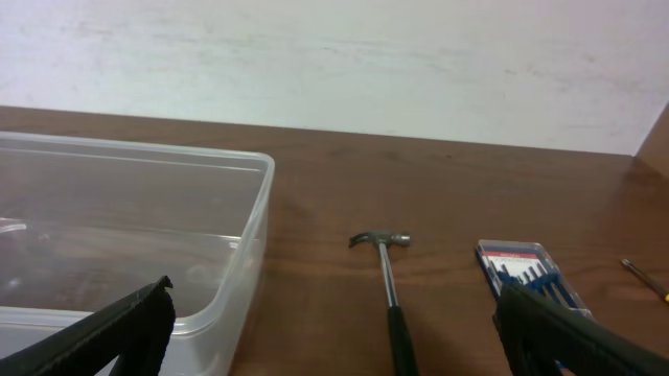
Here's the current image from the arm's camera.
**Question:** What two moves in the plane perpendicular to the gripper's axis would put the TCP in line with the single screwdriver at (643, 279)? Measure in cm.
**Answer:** 32 to the right, 16 down

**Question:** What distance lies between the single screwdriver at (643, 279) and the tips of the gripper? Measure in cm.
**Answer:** 42

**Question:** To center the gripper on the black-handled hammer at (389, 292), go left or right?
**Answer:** right

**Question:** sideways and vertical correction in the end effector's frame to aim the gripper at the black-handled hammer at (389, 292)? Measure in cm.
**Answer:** 5 to the right, 15 down

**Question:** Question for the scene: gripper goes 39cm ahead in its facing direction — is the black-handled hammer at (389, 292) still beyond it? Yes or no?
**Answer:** no

